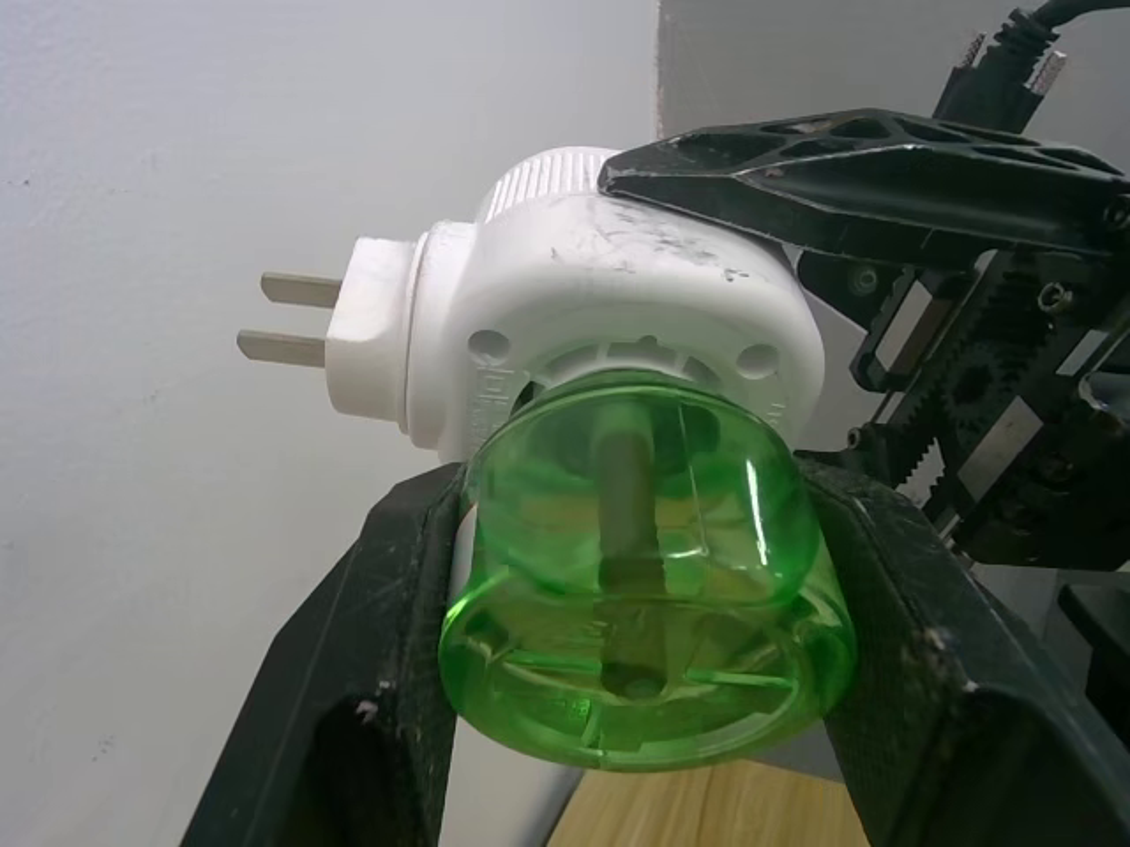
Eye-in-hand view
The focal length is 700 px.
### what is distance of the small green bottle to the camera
65 mm.

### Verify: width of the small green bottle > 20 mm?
Yes.

